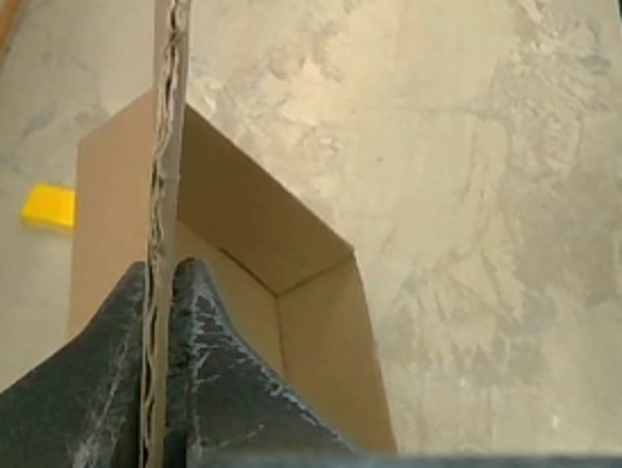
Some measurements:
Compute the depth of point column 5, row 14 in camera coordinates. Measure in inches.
approximately 26.9 inches
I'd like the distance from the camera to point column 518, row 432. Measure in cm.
approximately 53.4 centimetres
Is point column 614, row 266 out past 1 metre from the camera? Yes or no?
no
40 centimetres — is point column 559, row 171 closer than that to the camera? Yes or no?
no
